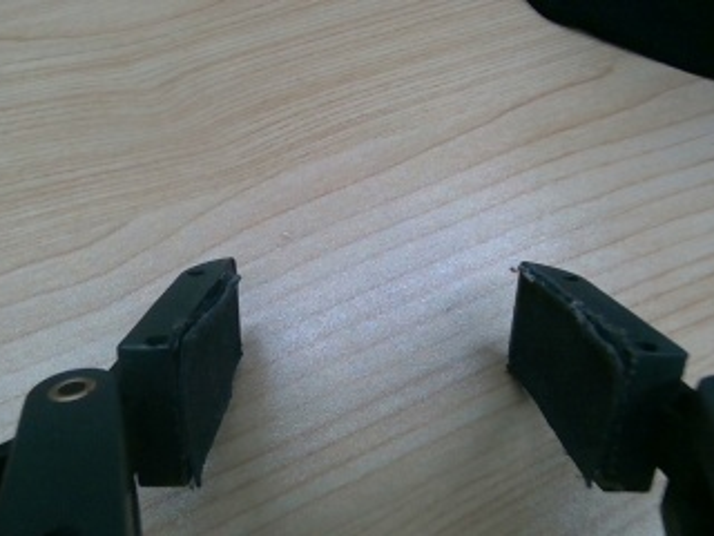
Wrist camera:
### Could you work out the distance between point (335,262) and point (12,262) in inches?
3.1 inches

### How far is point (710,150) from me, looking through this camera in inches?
5.7 inches

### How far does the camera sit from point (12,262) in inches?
4.5 inches

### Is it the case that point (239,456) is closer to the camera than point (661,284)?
yes

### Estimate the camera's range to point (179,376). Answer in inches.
2.6 inches

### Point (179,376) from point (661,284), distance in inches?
4.4 inches

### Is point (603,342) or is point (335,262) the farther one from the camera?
point (335,262)

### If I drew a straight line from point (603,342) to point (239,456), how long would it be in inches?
2.7 inches

